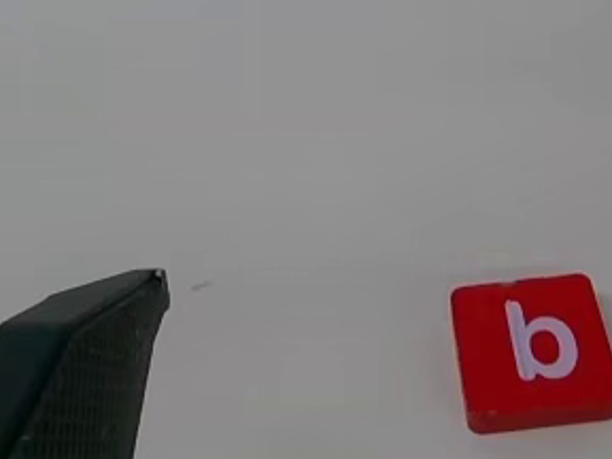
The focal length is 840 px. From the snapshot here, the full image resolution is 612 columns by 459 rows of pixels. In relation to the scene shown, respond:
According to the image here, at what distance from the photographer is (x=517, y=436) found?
16.8 centimetres

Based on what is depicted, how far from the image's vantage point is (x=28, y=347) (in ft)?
0.25

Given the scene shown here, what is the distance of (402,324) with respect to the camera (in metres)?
0.19

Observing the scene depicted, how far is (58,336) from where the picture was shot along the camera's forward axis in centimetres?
7.7

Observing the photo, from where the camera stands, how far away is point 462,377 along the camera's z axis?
0.17 meters

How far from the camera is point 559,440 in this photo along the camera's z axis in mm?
165

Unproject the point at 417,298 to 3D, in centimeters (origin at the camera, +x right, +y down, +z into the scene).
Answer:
(2.6, 1.6, 19.2)

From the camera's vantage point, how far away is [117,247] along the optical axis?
216mm

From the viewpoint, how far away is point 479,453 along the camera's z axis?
0.545ft

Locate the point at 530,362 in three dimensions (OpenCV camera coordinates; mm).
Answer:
(45, 27, 168)

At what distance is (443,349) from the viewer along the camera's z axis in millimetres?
183

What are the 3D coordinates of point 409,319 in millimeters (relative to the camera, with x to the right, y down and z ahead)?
(23, 20, 189)
